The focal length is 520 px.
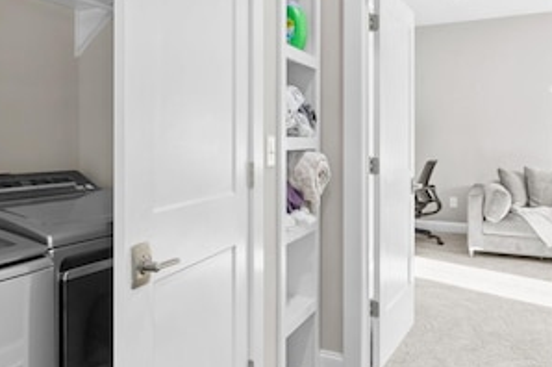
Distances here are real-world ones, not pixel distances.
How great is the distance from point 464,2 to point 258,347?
16.8 feet

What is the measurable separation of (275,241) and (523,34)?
18.9 ft

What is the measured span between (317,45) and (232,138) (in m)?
1.04

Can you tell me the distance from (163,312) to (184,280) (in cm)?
12

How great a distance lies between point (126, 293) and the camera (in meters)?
1.20

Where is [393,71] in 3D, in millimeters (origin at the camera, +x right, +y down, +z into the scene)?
(637, -632, 2939)

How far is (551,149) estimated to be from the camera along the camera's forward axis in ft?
21.2

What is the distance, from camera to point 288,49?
2.21 meters

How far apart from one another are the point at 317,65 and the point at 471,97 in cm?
490

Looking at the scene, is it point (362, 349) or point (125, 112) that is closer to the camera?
point (125, 112)

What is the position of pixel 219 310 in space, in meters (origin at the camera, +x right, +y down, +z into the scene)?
(-0.19, 0.41, 1.71)

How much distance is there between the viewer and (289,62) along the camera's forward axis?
240 centimetres

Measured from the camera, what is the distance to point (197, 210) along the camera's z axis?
151 cm

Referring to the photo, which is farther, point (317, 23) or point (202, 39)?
point (317, 23)

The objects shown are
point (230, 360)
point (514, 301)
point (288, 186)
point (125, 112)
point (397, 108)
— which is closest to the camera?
point (125, 112)

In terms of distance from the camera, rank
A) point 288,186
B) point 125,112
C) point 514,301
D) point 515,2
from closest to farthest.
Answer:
point 125,112
point 288,186
point 514,301
point 515,2

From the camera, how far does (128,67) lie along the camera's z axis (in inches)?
45.7

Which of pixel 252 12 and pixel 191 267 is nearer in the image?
pixel 191 267

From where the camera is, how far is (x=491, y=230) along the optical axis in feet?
18.4

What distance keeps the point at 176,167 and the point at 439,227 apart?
603 cm

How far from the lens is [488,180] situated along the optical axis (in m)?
6.82

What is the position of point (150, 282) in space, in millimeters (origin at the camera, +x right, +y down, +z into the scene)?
(-324, 250, 1306)

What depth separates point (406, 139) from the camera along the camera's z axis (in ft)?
10.6
